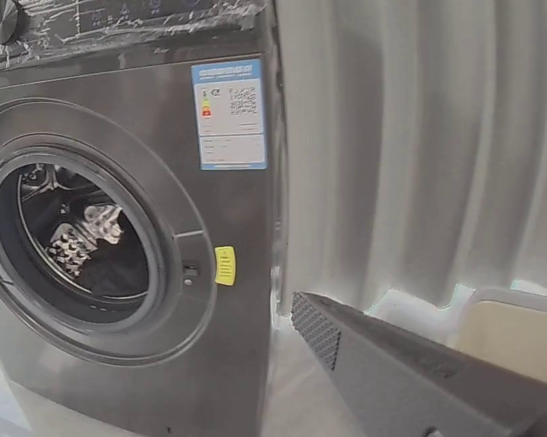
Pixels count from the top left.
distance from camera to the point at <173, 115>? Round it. 33 centimeters
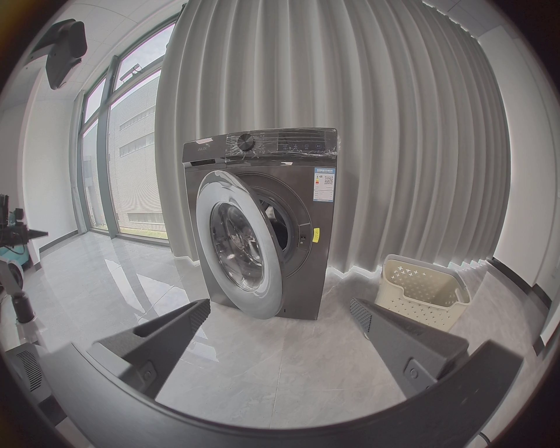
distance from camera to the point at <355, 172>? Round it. 83 centimeters
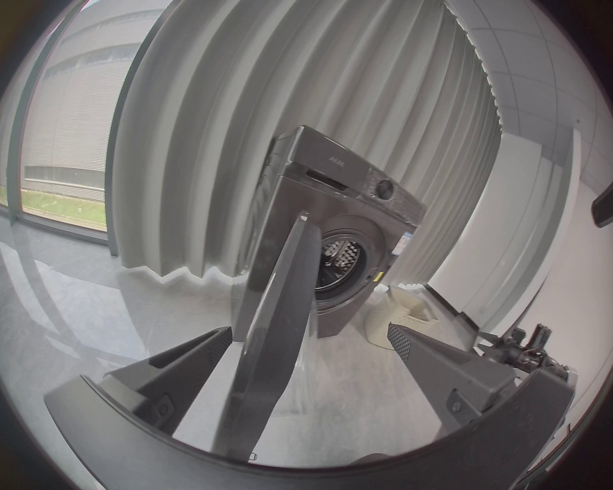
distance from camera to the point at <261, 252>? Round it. 44 centimeters
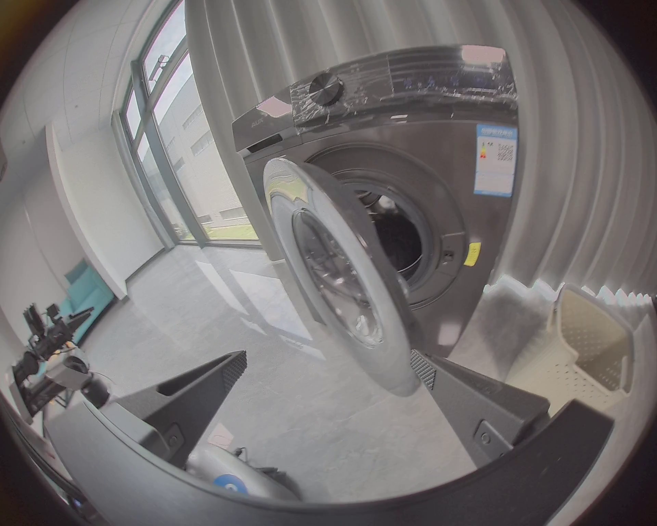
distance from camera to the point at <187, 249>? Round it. 240 centimeters
